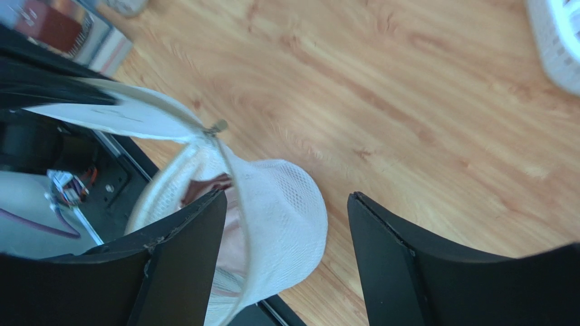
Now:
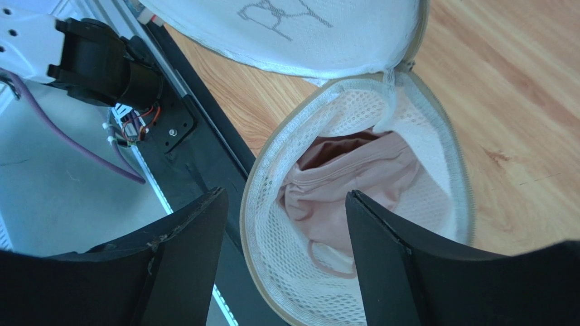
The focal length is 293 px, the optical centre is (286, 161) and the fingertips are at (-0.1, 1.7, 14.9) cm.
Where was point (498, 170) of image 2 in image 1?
[365, 163]
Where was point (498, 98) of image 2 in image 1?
[354, 110]
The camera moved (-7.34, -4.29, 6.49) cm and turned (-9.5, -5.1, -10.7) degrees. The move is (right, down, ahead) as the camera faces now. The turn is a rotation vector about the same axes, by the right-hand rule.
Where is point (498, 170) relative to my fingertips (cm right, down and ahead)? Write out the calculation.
Same point in image 1: (365, 163)
Lens distortion: small
Corrected for the turn = (365, 163) rotated by (9.5, 5.1, 10.7) degrees = (397, 131)
Shift in x = 397 - 498 = -101 px
Pixels from centre = 397 - 286 = 111 px
Depth = (focal length * move right - pixels from centre * move ahead) / shift = (293 * (-7.34) - 111 * 6.49) / (-101) = (-2150.62 - 720.39) / (-101) = -2871.01 / (-101) = 28.4 cm
Right of the camera ≈ 20.9 cm
Down from the camera ≈ 0.8 cm
From the fingertips = (right, down, depth) - fingertips = (20.9, 0.8, 28.4) - (-0.1, 1.7, 14.9) = (21.0, -0.9, 13.5) cm
Would closing now pinch that exact spot? no
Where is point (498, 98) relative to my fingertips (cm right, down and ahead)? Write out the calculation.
Same point in image 1: (354, 110)
Lens distortion: small
Corrected for the turn = (354, 110) rotated by (9.5, 5.1, 10.7) degrees = (399, 73)
Shift in x = 399 - 498 = -99 px
Pixels from centre = 399 - 286 = 113 px
Depth = (focal length * move right - pixels from centre * move ahead) / shift = (293 * (-7.34) - 113 * 6.49) / (-99) = (-2150.62 - 733.37) / (-99) = -2883.99 / (-99) = 29.1 cm
Right of the camera ≈ 21.4 cm
Down from the camera ≈ -6.4 cm
From the fingertips = (right, down, depth) - fingertips = (21.4, -6.4, 29.1) - (-0.1, 1.7, 14.9) = (21.5, -8.1, 14.2) cm
Would closing now pinch that exact spot? no
